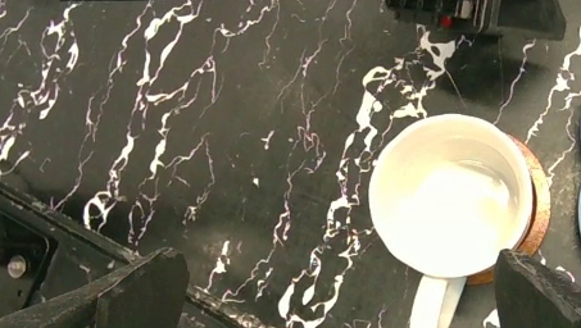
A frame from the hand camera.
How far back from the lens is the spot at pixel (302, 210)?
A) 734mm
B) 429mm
B) 429mm
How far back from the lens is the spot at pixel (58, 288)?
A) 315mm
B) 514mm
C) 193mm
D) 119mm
B) 514mm
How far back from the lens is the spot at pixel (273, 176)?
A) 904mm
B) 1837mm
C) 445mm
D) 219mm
C) 445mm
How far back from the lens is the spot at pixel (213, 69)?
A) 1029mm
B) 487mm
B) 487mm
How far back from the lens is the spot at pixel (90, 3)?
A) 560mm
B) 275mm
A) 560mm
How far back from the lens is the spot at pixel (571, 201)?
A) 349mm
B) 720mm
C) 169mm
A) 349mm
